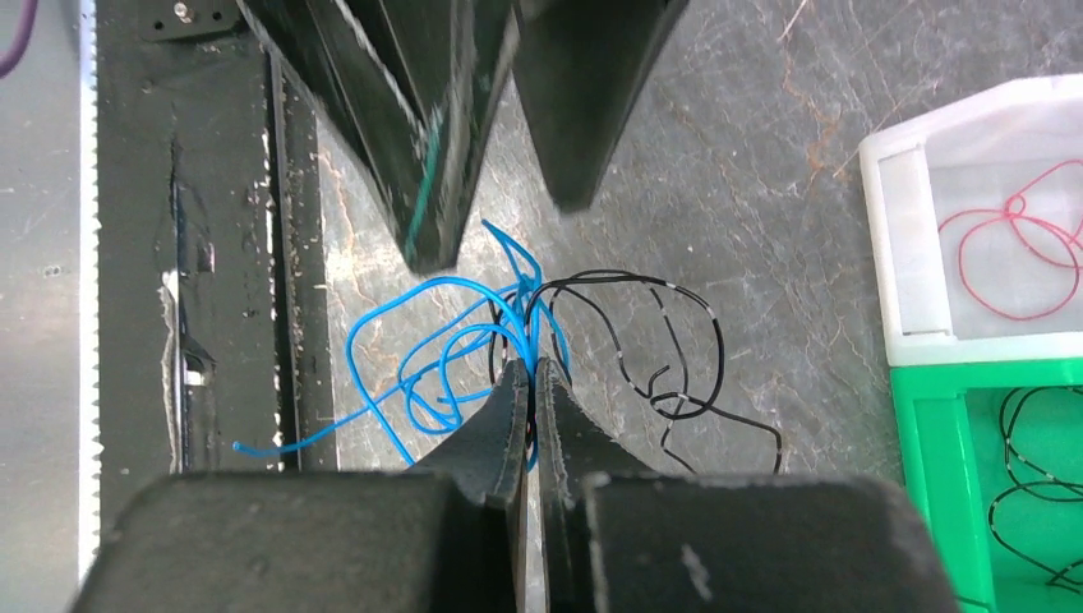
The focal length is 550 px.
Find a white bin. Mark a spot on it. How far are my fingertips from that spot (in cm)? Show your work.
Where the fingertips would meet: at (533, 371), depth ~ 14.9 cm
White bin: at (990, 309), depth ~ 29.7 cm
Forward = object depth - fingertip depth = 29.7 - 14.9 = 14.8 cm
Right of the fingertips ~ 24.7 cm
Down from the fingertips ~ -1.6 cm
Straight-line distance = sqrt(forward**2 + right**2 + down**2) = sqrt(14.8**2 + 24.7**2 + (-1.6)**2) = 28.8 cm
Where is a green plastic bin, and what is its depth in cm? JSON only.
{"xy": [949, 396], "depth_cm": 25.0}
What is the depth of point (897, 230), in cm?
27.2
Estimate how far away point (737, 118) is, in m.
0.326
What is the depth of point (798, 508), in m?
0.033
